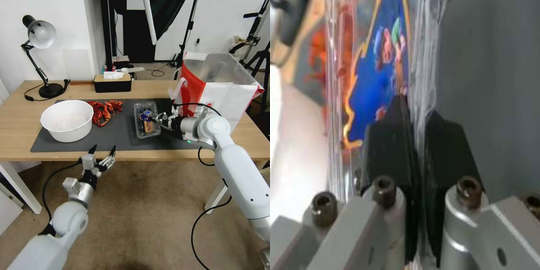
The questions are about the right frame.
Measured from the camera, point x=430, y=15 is 0.13 metres away.
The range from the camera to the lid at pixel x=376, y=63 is 0.15 metres.
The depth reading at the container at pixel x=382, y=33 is 0.15 metres.
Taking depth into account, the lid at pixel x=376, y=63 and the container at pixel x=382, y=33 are 0.01 metres apart.
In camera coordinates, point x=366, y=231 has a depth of 0.08 metres.
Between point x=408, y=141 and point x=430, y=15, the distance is 0.05 metres.
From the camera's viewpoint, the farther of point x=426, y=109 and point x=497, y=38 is point x=497, y=38.
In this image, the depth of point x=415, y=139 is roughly 0.12 metres.
